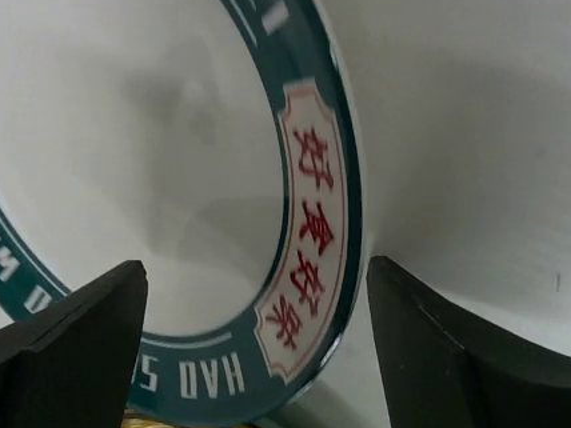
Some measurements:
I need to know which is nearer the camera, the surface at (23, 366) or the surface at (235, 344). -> surface at (23, 366)
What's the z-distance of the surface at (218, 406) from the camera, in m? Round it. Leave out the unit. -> 0.17
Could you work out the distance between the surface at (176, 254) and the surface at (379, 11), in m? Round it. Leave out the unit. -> 0.10
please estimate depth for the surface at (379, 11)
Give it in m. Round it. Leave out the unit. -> 0.12
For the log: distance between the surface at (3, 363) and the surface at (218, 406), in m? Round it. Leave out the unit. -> 0.10
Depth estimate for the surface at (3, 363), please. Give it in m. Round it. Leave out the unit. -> 0.08
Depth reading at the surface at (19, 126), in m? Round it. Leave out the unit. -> 0.18
